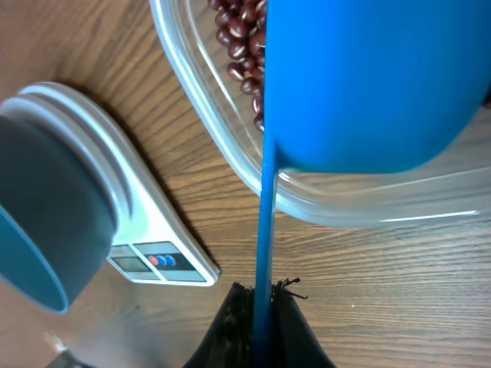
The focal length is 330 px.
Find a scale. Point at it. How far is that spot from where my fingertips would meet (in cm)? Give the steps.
Where the fingertips would meet: pixel (268, 304), depth ≈ 9.5 cm
Scale: pixel (157, 256), depth ≈ 31.5 cm
Forward = object depth - fingertip depth = 31.5 - 9.5 = 22.0 cm
Right of the fingertips ≈ -10.6 cm
Down from the fingertips ≈ 3.5 cm
Distance = sqrt(forward^2 + right^2 + down^2) = sqrt(22.0^2 + (-10.6)^2 + 3.5^2) = 24.7 cm
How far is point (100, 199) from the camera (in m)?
0.247
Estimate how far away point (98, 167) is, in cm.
24.3
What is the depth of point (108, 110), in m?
0.265
